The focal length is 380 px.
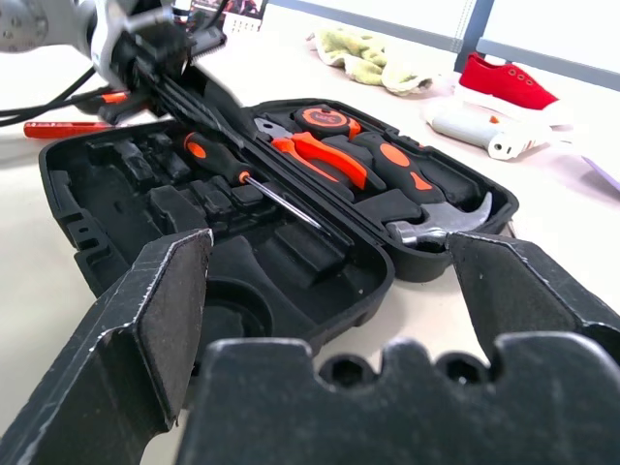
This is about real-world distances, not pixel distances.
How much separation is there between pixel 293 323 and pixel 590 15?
2.664 feet

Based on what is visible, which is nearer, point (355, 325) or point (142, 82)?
point (355, 325)

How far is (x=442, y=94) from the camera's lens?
562mm

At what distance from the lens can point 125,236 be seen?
234 mm

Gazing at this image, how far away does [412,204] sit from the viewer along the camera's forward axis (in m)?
0.27

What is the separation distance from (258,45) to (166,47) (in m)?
0.51

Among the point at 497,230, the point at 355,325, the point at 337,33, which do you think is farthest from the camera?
the point at 337,33

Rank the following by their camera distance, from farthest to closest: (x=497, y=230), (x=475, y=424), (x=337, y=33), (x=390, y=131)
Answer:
(x=337, y=33), (x=390, y=131), (x=497, y=230), (x=475, y=424)

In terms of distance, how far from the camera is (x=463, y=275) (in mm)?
94

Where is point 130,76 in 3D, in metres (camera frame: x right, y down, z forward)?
(-0.130, -0.116, 0.285)

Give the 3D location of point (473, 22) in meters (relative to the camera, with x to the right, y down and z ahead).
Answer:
(0.347, -0.425, 0.776)

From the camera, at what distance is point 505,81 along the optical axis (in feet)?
1.69

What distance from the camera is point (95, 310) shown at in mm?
61

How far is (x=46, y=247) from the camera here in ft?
0.76

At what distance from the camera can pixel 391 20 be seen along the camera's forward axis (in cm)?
85.2

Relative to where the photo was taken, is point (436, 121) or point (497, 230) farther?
point (436, 121)

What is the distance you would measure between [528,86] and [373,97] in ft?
0.68

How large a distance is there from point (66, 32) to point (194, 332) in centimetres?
30.6

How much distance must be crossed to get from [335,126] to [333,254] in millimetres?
180

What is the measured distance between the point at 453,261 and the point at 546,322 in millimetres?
36

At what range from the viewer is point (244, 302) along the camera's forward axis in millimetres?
192

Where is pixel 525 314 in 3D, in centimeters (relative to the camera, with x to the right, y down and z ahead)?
(4.1, 1.5, 6.9)
